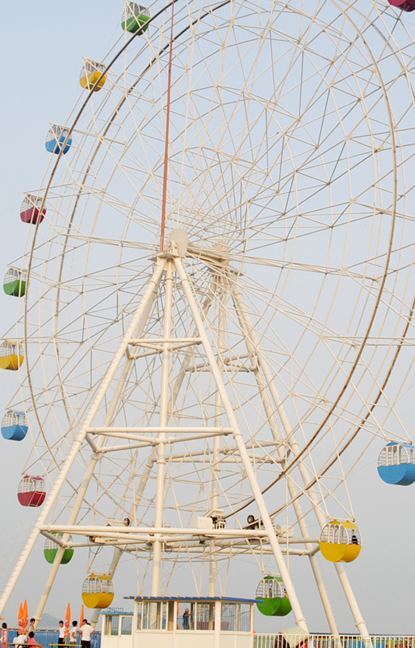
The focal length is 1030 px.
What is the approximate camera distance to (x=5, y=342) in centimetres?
3600

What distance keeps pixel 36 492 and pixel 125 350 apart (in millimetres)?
7158

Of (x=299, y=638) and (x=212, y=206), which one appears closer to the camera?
(x=299, y=638)

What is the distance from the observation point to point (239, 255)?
30.5 metres

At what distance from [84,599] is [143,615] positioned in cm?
731

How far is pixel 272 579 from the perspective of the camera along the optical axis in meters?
27.3

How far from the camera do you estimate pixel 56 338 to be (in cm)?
3347

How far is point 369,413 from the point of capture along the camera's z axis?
26.2m

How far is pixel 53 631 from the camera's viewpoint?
39.7 metres

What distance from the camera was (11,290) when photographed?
36744 millimetres

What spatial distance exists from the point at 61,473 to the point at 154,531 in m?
3.40

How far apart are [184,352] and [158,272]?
384 cm

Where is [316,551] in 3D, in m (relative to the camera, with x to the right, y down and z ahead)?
(3.60, 7.53, 34.00)

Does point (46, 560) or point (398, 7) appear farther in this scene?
point (46, 560)

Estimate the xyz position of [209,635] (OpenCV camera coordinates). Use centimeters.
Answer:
(4, 781, 2577)

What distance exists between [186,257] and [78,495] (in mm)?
8029

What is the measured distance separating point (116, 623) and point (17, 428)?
7.26 meters

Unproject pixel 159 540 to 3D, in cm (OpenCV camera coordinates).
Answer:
(-144, 645, 3069)

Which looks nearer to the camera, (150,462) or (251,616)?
(251,616)

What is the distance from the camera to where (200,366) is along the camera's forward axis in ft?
111

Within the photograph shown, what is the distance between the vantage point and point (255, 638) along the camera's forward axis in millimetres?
27704
